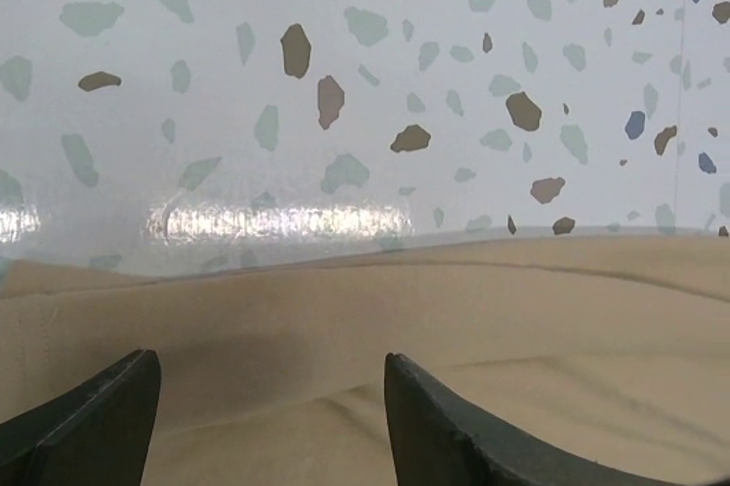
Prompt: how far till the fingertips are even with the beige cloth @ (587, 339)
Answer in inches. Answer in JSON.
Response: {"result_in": 2.8}

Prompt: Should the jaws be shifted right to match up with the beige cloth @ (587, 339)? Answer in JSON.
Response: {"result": true}

